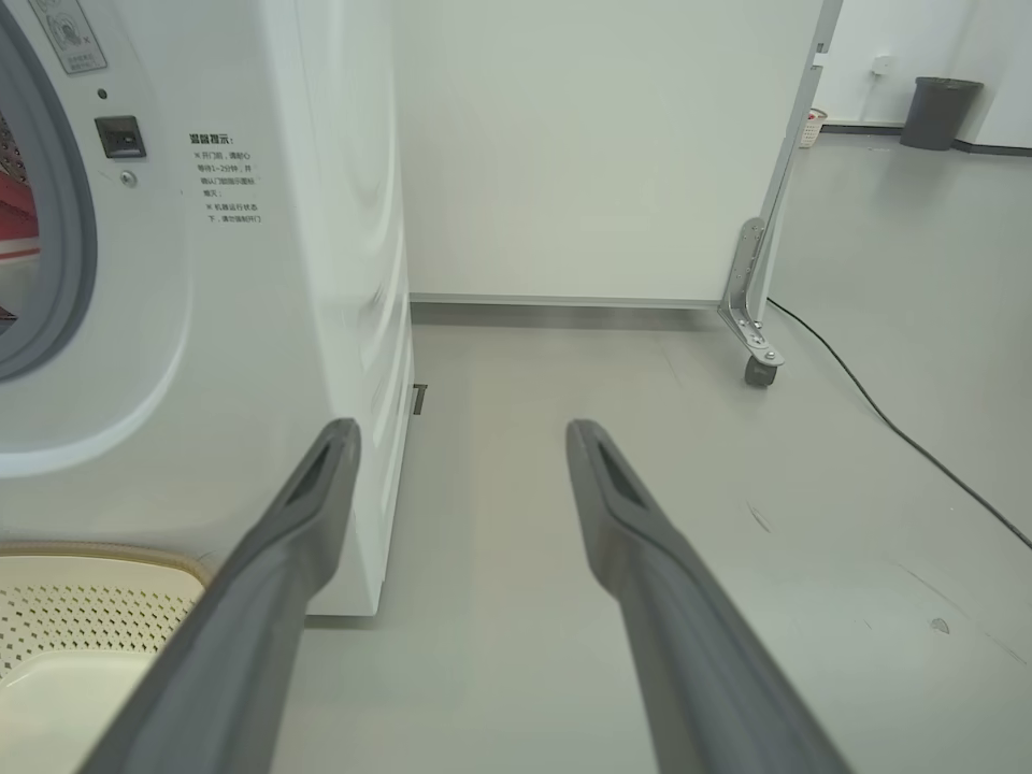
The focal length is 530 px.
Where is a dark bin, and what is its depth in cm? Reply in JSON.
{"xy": [936, 108], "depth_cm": 204.3}
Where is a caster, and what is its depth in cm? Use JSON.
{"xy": [753, 366], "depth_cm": 85.2}
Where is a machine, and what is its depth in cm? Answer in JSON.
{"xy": [270, 323], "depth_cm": 31.7}
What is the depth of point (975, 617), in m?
0.537
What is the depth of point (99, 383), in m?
0.365
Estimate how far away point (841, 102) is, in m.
2.333
